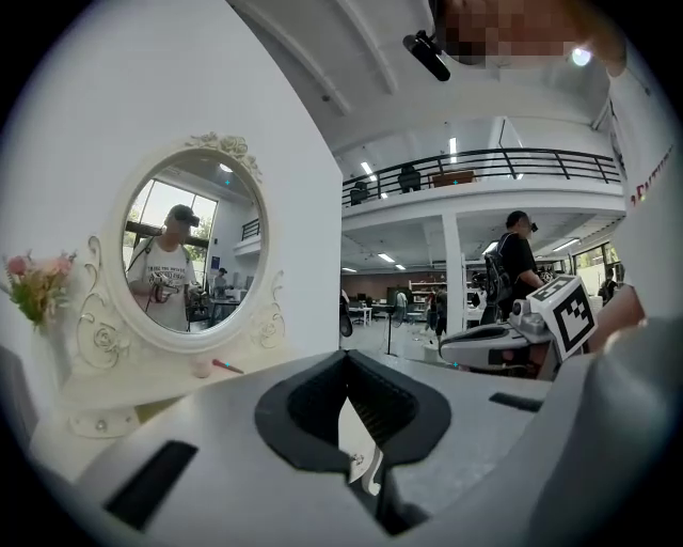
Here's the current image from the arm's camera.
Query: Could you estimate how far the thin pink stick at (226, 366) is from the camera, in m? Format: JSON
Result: {"estimate_m": 0.39}
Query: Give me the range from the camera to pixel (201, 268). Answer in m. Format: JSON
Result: {"estimate_m": 0.41}
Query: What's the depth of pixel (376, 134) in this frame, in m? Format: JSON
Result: {"estimate_m": 3.44}
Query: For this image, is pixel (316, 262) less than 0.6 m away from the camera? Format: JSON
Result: {"estimate": false}
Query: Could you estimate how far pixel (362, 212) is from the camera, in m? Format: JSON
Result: {"estimate_m": 3.07}
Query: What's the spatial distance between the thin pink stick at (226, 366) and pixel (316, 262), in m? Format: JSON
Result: {"estimate_m": 0.63}
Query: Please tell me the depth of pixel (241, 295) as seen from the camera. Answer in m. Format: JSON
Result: {"estimate_m": 0.52}
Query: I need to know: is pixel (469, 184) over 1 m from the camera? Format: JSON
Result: {"estimate": true}
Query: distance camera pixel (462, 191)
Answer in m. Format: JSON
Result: {"estimate_m": 2.10}
